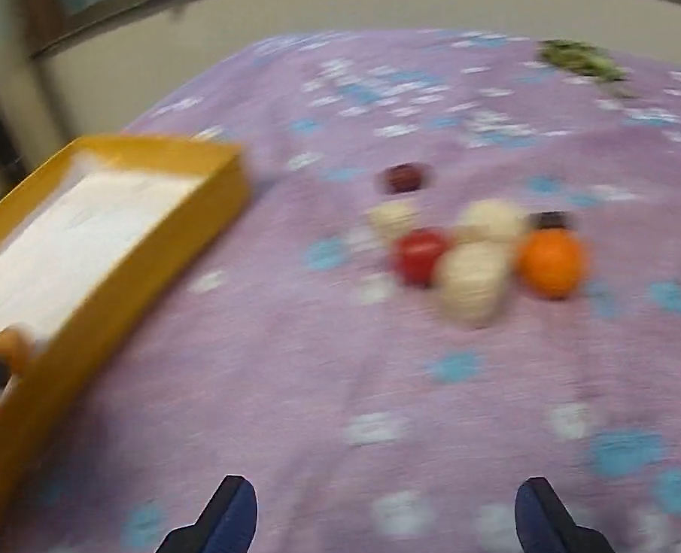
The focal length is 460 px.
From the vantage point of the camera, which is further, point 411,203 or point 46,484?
point 411,203

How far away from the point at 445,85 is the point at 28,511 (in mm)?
490

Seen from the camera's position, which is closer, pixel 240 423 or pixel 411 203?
pixel 240 423

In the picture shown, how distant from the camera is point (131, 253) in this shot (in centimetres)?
23.6

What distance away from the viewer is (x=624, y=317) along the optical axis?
198mm

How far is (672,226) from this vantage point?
0.801 ft

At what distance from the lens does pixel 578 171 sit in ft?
0.97

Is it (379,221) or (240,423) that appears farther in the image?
(379,221)

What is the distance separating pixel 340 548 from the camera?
0.477ft

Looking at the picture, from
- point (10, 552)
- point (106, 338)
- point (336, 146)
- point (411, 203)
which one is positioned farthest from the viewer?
point (336, 146)

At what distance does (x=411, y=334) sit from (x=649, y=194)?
0.21 meters

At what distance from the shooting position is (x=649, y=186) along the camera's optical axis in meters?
0.28

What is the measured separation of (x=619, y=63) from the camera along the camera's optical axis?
484 millimetres

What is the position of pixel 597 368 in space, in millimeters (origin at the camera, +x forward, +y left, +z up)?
(181, -115, -38)

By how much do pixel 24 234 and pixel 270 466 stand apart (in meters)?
0.35

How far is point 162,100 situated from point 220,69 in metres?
0.10

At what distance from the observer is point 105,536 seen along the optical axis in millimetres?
159

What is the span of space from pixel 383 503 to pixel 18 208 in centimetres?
40.7

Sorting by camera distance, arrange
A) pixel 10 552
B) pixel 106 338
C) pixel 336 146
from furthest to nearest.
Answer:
pixel 336 146, pixel 106 338, pixel 10 552

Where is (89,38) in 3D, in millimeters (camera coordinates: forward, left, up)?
(1459, 987, 980)

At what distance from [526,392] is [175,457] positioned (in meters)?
0.16

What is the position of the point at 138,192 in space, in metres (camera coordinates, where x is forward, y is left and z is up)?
(0.364, 0.171, 0.076)

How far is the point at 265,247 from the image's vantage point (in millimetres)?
281
